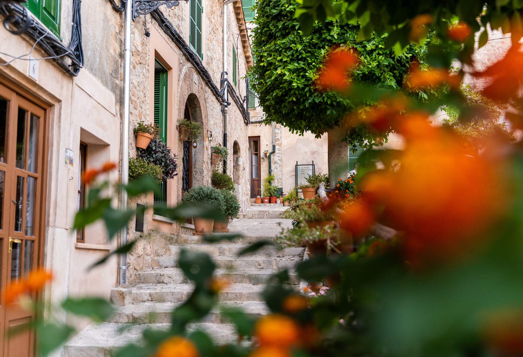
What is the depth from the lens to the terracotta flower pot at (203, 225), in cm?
717.6
